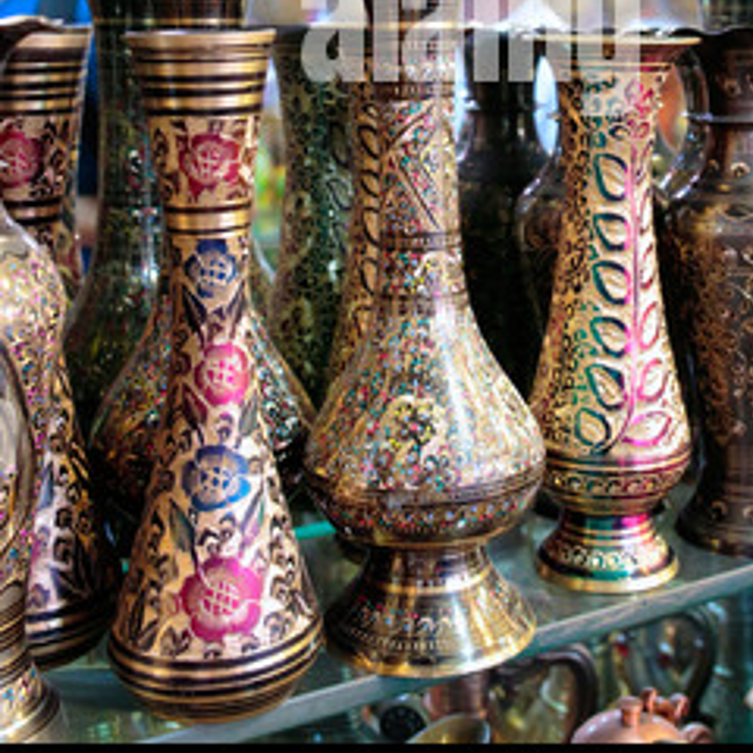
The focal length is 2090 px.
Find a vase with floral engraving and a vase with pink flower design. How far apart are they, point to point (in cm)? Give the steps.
Vase with floral engraving: pixel (421, 352), depth ≈ 84.6 cm
Vase with pink flower design: pixel (211, 418), depth ≈ 80.4 cm
Difference in the image plane ≈ 8.2 cm
Depth difference = 84.6 - 80.4 = 4.2 cm
Total distance = √(difference in the image plane² + depth difference²) = √(8.2² + 4.2²) = 9.2 cm
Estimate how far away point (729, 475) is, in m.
0.965
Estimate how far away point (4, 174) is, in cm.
83.7
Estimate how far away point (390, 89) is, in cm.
85.2
